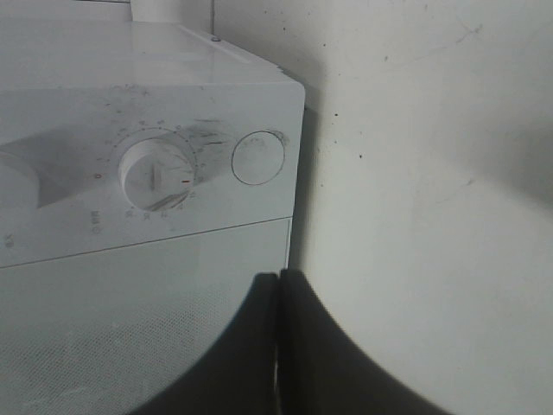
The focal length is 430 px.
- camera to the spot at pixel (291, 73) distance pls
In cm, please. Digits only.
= 31.5
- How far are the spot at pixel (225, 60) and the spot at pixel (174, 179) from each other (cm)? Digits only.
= 11.6
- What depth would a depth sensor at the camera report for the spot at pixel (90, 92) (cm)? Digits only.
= 21.2
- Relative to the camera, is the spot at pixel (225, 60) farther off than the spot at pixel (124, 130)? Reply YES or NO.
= YES.
